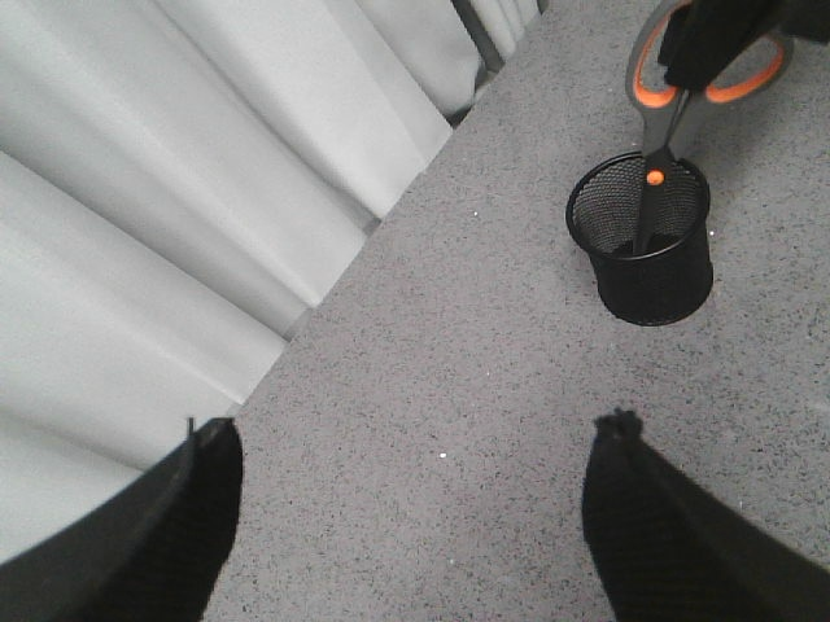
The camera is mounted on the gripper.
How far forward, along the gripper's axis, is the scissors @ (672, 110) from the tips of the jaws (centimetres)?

27.1 centimetres.

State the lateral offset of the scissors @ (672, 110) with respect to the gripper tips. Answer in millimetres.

147 millimetres right.

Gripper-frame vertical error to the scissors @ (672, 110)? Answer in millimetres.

37 millimetres up.

